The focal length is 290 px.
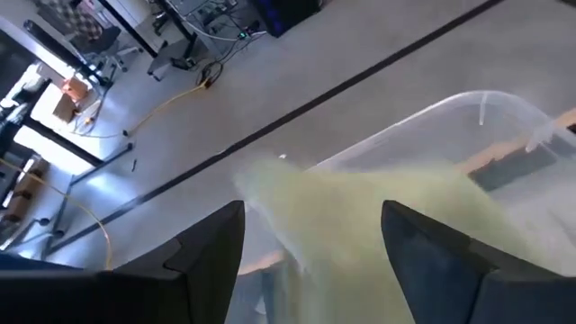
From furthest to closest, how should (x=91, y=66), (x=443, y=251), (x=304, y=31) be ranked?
(x=91, y=66)
(x=304, y=31)
(x=443, y=251)

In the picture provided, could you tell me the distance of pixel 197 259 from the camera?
0.206 feet

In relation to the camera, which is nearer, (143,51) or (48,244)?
(48,244)

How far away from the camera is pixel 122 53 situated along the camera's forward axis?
4.229 m

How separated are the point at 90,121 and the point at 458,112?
459.1 centimetres

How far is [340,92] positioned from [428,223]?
1.952 metres

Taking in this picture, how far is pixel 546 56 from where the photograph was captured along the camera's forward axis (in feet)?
4.593

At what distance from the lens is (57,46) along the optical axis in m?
3.733

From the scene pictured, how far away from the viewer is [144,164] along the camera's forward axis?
2659 mm

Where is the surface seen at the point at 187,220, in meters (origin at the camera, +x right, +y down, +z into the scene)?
(-0.702, 0.385, 1.995)

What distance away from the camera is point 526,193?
28.2 centimetres

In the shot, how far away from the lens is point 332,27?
7.987 ft

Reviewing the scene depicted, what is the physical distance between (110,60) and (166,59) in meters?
1.284

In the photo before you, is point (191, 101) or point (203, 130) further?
point (191, 101)

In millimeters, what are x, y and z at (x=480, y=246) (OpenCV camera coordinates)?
(47, 20, 71)

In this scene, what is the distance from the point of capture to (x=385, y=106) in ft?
5.576

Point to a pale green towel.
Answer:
[361,216]

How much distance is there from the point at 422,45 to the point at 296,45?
1098 millimetres
